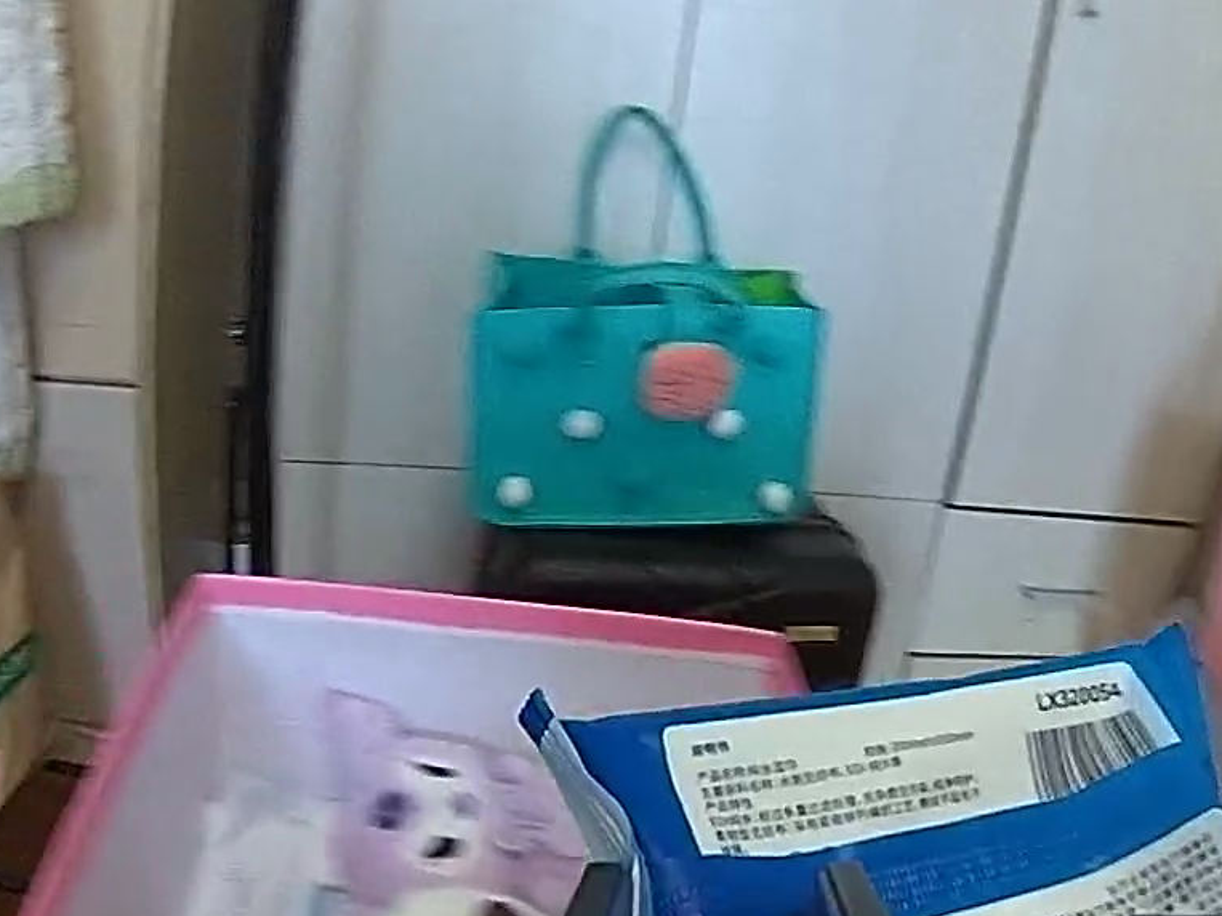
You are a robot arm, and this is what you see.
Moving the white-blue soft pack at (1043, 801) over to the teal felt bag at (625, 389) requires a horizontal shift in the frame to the left.
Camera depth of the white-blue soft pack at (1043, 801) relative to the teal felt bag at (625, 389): closer.
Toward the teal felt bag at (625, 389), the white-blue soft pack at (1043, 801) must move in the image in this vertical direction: up.
